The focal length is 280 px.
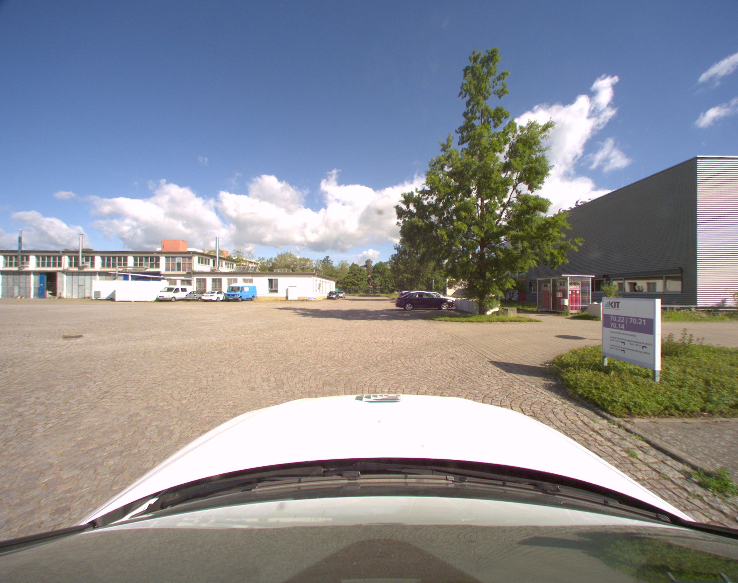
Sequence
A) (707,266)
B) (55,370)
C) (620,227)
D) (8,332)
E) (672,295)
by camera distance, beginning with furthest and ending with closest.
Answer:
(620,227) > (672,295) > (707,266) > (8,332) > (55,370)

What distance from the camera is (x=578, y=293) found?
1580cm

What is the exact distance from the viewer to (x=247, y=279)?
42.5 m

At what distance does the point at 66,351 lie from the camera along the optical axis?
299 inches

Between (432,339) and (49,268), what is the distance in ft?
206

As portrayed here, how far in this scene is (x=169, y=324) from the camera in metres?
12.5

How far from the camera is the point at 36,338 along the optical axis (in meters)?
9.50

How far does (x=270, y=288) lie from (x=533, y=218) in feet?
126

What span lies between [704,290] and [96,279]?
67035 mm

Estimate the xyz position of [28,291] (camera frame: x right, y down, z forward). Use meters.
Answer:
(-53.79, 0.18, 43.02)

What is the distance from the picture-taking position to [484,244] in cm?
1451

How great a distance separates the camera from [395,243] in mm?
42782

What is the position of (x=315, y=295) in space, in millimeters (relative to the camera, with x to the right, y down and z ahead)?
(-8764, 827, 40830)

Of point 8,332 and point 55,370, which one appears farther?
point 8,332

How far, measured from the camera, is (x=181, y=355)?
261 inches

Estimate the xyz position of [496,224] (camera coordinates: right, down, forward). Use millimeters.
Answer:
(6491, -3420, 14602)

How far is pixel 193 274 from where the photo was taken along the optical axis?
42340mm

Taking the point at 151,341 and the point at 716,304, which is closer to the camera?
the point at 151,341

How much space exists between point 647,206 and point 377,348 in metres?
21.7

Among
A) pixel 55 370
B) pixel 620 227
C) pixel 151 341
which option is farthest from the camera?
pixel 620 227

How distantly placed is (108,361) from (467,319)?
41.4 feet

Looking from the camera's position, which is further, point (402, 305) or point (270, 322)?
point (402, 305)

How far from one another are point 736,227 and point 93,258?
6904 cm
